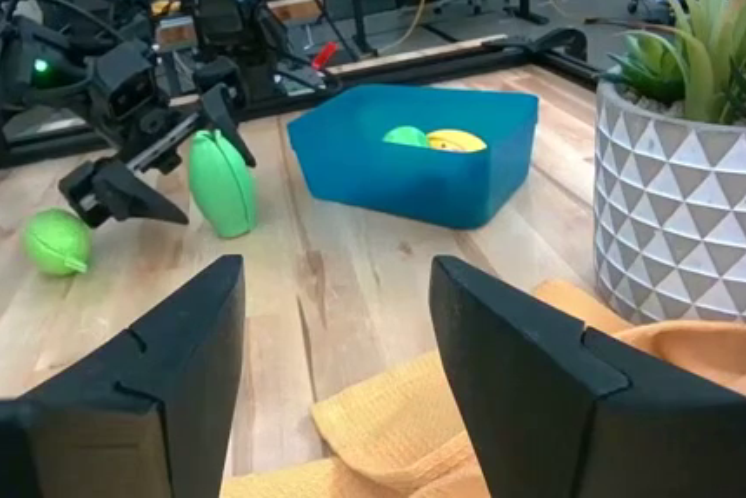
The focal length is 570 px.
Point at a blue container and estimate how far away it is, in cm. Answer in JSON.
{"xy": [442, 187], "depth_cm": 41.2}
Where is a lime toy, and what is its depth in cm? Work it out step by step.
Position in the image: (54, 235)
Edge pixels: (23, 242), (89, 242)
Span in the image = 89 - 23 = 66 px
Actual span ≈ 5.2 cm
Distance = focal length · actual span / span in the image = 570 · 5.2 / 66 = 44.9 cm
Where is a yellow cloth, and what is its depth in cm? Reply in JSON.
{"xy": [388, 422], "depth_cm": 27.3}
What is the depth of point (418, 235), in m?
0.430
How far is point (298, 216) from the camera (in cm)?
48.7
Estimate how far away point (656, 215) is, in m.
0.262
